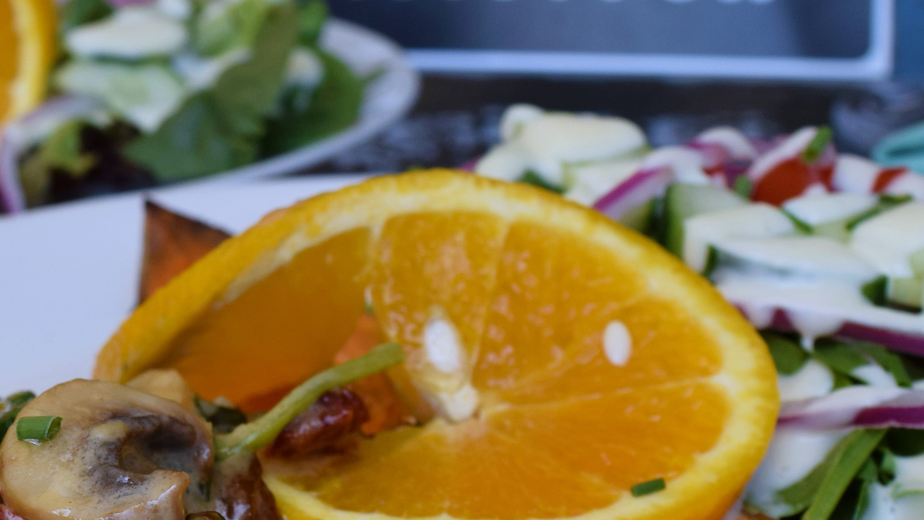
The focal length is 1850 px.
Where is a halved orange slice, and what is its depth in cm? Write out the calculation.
Location: (490, 374)
Edges: (149, 298), (762, 455)
Apparent size = √((762 − 149)² + (455 − 298)²) = 633 px
Real size ≈ 8.8 cm
Distance = focal length × real size ÷ apparent size = 1850 × 8.8 ÷ 633 = 25.7 cm
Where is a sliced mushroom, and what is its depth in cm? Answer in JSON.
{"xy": [107, 466], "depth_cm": 20.9}
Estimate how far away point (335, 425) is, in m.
0.252
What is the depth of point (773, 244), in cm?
27.8
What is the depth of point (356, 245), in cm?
26.7
